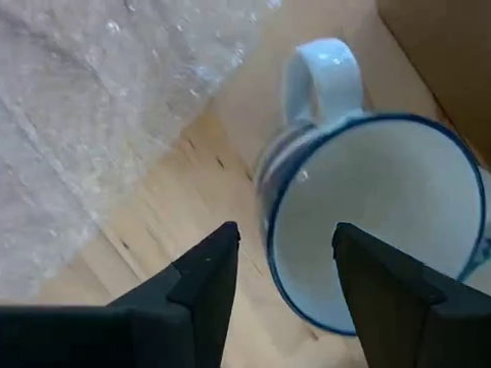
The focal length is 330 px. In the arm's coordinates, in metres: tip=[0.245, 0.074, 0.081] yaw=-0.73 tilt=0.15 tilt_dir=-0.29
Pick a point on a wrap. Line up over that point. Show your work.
Wrap: at (51, 122)
Spot straight below the gripper: (290, 230)
Error right in the image ≈ -0.117 m
Error up in the image ≈ 0.028 m
Image right, in the arm's axes = (cos(yaw), sin(yaw)) = (cos(-0.73), sin(-0.73)) = (0.745, -0.667)
Image up, in the arm's axes = (-sin(yaw), cos(yaw)) = (0.667, 0.745)
Move = error right × image right + error up × image up = -0.117 × (0.745, -0.667) + 0.028 × (0.667, 0.745) = (-0.068, 0.099) m
New position = tip + move = (0.245, 0.074) + (-0.068, 0.099) = (0.177, 0.173) m
Length of the move = √((-0.068)² + 0.099²) = 0.120 m
Lined up to begin with (within 0.02 m)? 0.120 ≥ 0.02, so no
